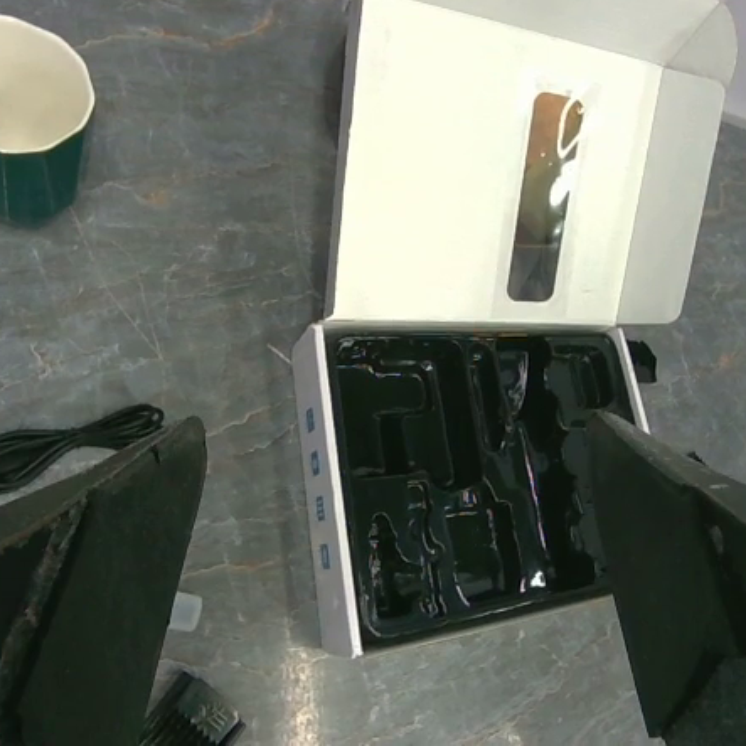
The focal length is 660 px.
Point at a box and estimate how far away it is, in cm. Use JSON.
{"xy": [536, 81], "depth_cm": 46.1}
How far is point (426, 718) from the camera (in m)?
0.44
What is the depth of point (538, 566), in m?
0.46
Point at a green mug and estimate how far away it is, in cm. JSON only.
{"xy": [5, 90], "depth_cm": 37.2}
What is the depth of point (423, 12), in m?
0.41
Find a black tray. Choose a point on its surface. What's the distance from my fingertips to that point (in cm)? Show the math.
Where the fingertips would meet: pixel (394, 426), depth ~ 14.9 cm
Black tray: pixel (462, 430), depth ~ 47.7 cm
Forward = object depth - fingertip depth = 47.7 - 14.9 = 32.8 cm
Right of the fingertips ~ 4.5 cm
Down from the fingertips ~ 4.3 cm
Distance = sqrt(forward**2 + right**2 + down**2) = sqrt(32.8**2 + 4.5**2 + 4.3**2) = 33.4 cm
